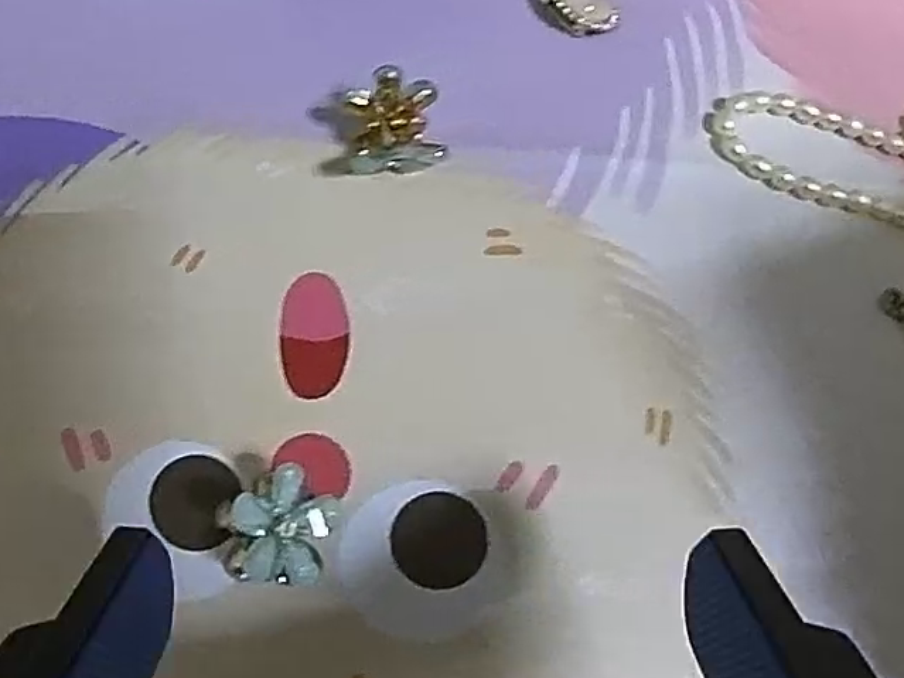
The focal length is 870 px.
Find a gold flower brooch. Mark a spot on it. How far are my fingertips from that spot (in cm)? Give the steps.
Where the fingertips would meet: pixel (415, 547), depth ≈ 13.1 cm
Gold flower brooch: pixel (384, 125), depth ≈ 17.2 cm
Forward = object depth - fingertip depth = 17.2 - 13.1 = 4.1 cm
Right of the fingertips ≈ -0.6 cm
Down from the fingertips ≈ -7.4 cm
Straight-line distance = √(forward² + right² + down²) = √(4.1² + (-0.6)² + (-7.4)²) = 8.5 cm
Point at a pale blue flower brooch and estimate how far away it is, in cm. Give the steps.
Pixel: (277, 523)
Opposite edges: (261, 584), (292, 464)
Size in pixels = √((292 - 261)² + (584 - 464)²) = 124 px
True size ≈ 2.3 cm
Depth = focal length · true size / size in pixels = 870 · 2.3 / 124 = 16.1 cm
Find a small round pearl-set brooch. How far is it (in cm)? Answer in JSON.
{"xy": [576, 2], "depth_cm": 19.9}
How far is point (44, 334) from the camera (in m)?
0.164
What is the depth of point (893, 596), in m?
0.156
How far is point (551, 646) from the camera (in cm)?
14.9
